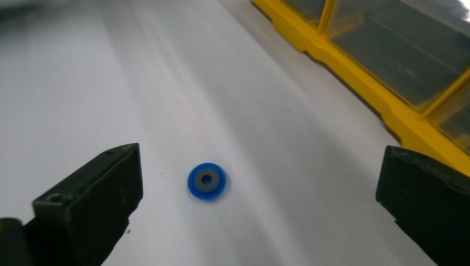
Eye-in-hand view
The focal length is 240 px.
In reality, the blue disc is 0.028 m wide.
